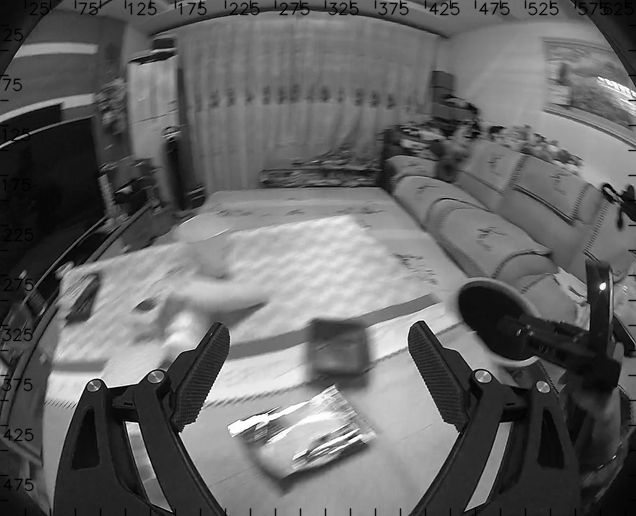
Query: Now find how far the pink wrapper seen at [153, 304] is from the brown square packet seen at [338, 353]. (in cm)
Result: 22.7 cm
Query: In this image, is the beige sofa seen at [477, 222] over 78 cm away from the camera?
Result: yes
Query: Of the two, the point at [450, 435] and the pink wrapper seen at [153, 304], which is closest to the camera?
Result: the point at [450, 435]
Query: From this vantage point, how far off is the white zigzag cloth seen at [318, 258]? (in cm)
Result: 40.9 cm
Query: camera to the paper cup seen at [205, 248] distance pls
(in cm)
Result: 31.1 cm
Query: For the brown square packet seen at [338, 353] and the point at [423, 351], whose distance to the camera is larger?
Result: the brown square packet seen at [338, 353]
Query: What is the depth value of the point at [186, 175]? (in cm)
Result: 210.1 cm
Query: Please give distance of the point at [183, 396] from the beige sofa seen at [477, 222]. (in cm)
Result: 150.3 cm
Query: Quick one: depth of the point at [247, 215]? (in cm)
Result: 181.4 cm
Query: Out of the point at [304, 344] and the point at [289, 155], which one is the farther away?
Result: the point at [289, 155]
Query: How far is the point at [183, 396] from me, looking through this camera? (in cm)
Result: 6.2 cm
